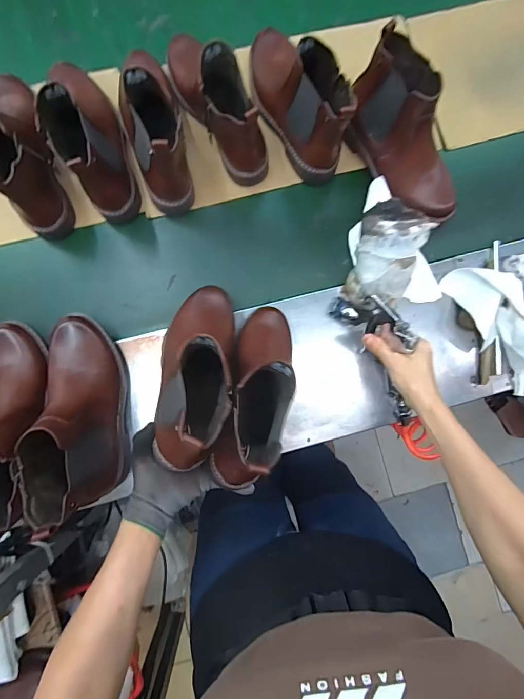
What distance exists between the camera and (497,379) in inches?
23.68

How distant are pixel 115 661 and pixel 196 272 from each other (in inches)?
19.65

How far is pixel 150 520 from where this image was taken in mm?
455

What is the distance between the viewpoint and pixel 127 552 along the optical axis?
0.424 m

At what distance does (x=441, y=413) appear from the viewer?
451mm

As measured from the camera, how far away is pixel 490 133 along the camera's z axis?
659 mm

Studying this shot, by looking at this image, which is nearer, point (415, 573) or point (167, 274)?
point (415, 573)

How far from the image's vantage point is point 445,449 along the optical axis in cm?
43.5

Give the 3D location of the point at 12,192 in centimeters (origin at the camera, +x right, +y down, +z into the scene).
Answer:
(-31.3, -19.8, 46.3)

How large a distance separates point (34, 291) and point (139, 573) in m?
0.450

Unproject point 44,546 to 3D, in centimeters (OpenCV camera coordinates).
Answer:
(-33.2, 30.1, 57.4)

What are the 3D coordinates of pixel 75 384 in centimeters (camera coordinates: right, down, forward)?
(-24.6, 4.5, 49.1)

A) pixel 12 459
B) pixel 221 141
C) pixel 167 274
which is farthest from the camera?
pixel 167 274

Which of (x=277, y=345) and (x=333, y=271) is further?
(x=333, y=271)

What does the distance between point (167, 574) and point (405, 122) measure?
3.380 feet

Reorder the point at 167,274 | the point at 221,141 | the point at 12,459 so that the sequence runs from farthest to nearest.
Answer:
the point at 167,274 > the point at 221,141 > the point at 12,459

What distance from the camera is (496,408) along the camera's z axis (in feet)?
4.464

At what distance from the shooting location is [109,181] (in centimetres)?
51.4

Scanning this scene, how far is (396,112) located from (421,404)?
41.2 cm

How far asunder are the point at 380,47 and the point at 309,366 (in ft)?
1.472

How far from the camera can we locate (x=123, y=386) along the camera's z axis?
540 mm

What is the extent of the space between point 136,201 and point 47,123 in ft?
0.520

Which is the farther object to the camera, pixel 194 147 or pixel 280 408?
pixel 194 147
